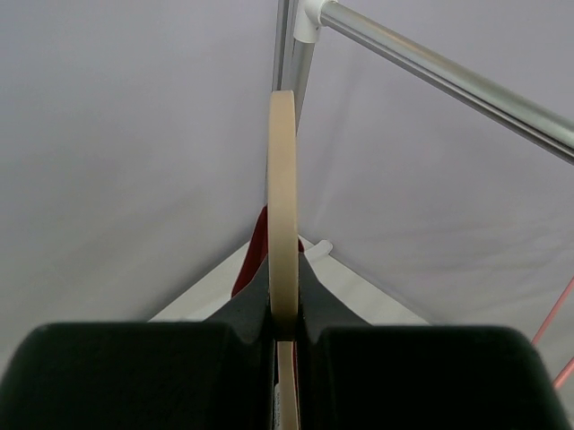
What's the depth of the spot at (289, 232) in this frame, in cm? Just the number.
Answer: 8.9
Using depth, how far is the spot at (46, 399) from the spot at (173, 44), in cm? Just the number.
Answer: 46.5
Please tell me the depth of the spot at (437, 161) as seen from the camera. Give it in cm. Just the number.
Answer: 54.0
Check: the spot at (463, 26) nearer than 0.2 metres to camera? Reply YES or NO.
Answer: NO
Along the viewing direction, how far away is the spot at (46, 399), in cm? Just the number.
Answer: 3.0
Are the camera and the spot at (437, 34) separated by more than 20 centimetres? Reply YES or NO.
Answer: YES
